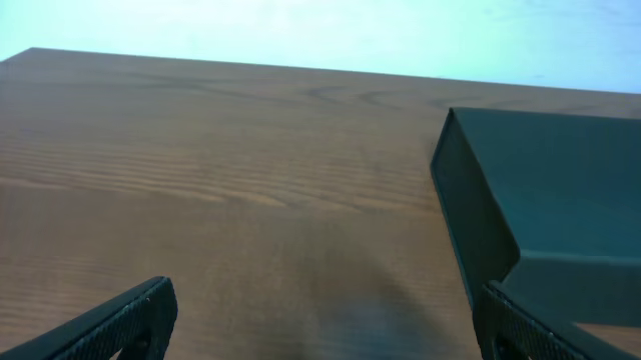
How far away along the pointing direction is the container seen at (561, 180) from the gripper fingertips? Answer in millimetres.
154 millimetres or so.

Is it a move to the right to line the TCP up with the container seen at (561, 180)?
yes

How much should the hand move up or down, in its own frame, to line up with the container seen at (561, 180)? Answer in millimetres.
Shift 37 millimetres down.

